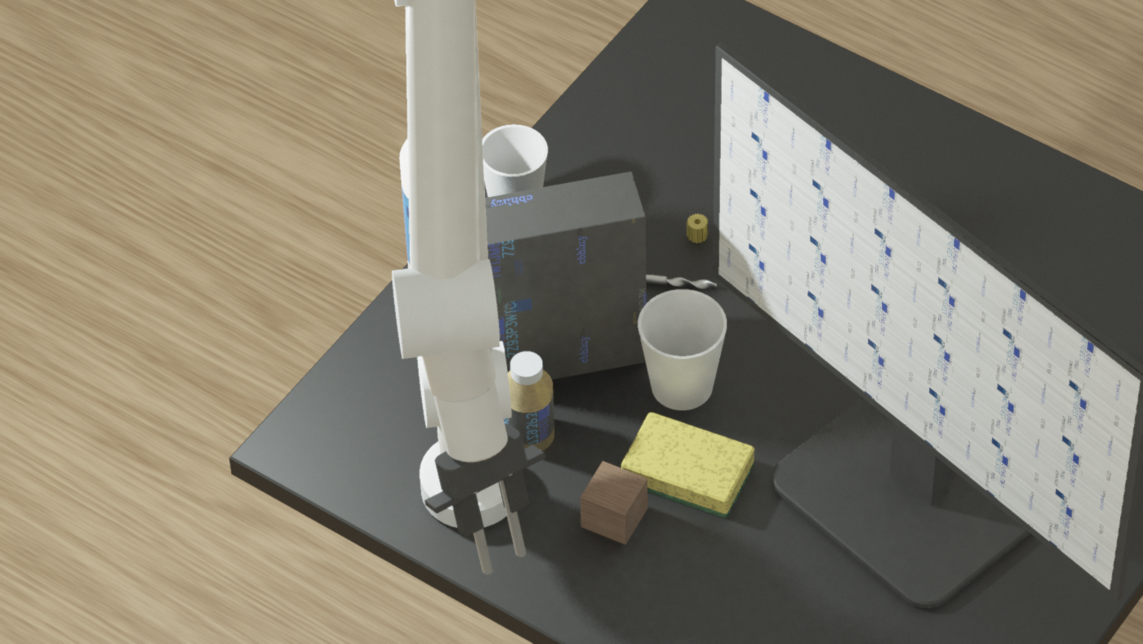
From this vantage point, how far off is the sponge at (690, 464)? (in cm) Format: JSON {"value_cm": 385}
how long the cup at (682, 346) in real life
(in cm) Format: JSON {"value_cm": 12}
Tell me the width of the cup at (682, 346) in the real world. (in cm) Format: JSON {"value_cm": 7}
narrower than 4 cm, the sponge at (690, 464)? Format: JSON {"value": false}
From where this photo was taken, how far away is the drill bit at (679, 282)? (in cm) Format: JSON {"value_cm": 402}
How long is the sponge at (690, 464) in actual size? (in cm) Format: JSON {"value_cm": 11}
